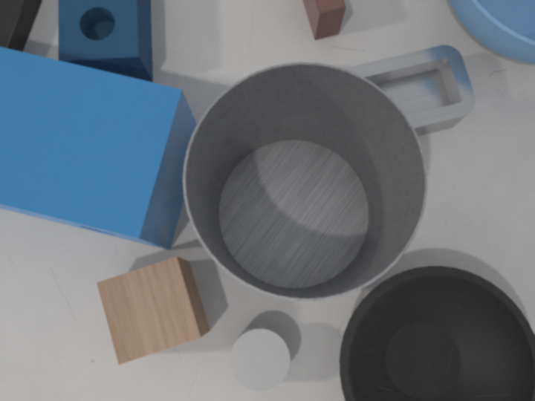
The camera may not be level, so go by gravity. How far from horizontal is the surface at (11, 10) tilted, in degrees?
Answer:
0
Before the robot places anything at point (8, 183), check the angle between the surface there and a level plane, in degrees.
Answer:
0
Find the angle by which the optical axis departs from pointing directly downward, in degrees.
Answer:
10
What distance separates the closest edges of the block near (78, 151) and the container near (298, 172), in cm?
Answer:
2
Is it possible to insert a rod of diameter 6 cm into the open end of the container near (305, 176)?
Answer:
Yes
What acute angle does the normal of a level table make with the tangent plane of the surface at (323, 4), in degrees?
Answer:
90
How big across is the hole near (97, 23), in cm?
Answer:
2
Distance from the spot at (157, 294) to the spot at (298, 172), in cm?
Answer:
12
